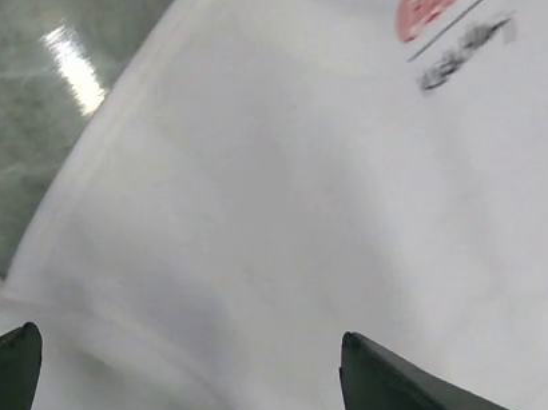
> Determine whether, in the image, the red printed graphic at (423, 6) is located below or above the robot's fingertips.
above
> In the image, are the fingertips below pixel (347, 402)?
no
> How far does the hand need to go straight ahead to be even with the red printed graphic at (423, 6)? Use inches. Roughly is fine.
7
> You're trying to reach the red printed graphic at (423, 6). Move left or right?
right
